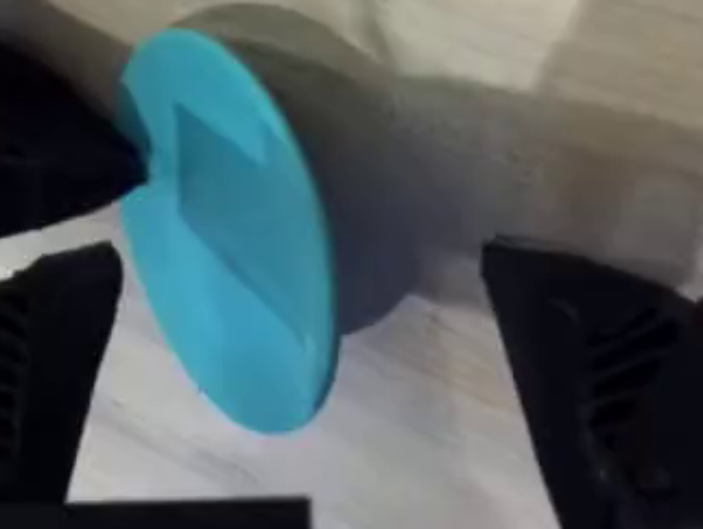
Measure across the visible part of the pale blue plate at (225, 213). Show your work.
Actual size ≈ 11.1 cm
Opposite edges: (160, 33), (292, 427)
Size in the image = √((292 - 160)² + (427 - 33)²) = 416 px
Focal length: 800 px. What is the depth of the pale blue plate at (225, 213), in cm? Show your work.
Depth = focal length × actual size / size in the image = 800 × 11.1 / 416 = 21.3 cm
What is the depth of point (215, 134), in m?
0.211
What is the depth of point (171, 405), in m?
0.322
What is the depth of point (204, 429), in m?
0.320
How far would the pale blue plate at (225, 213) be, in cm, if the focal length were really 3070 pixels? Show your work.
Depth = focal length × actual size / size in the image = 3070 × 11.1 / 416 = 81.9 cm
